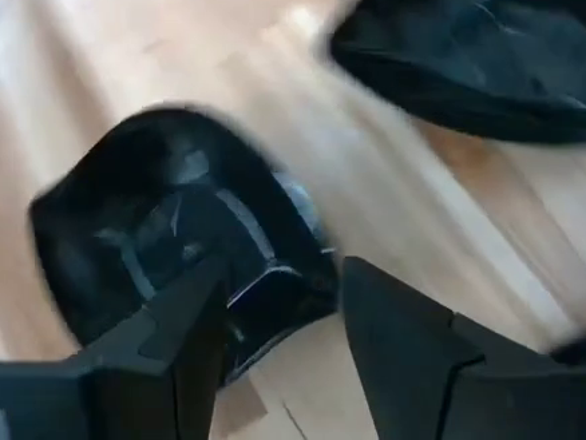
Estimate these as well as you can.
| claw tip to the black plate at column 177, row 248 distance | 41 millimetres |
